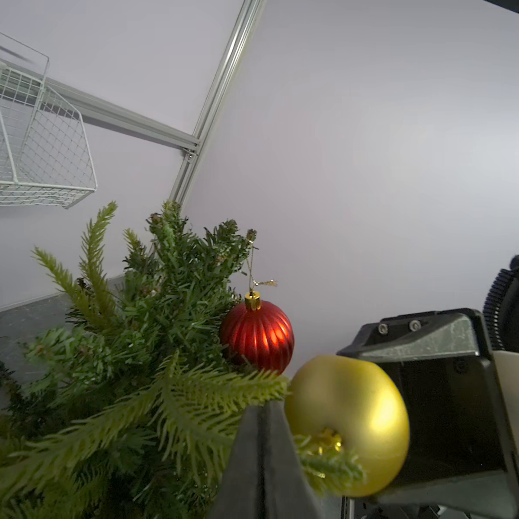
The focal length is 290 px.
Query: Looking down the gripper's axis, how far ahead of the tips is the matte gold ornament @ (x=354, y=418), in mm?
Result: About 8mm.
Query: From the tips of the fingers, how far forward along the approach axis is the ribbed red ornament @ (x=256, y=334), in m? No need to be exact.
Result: About 0.09m.
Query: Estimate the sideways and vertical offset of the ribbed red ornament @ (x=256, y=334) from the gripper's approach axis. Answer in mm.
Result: 1mm right / 44mm down.
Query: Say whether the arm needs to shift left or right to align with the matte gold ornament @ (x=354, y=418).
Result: Right.
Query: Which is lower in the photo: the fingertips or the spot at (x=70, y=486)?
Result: The spot at (x=70, y=486).
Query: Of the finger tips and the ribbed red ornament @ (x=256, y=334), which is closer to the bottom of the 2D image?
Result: The finger tips.
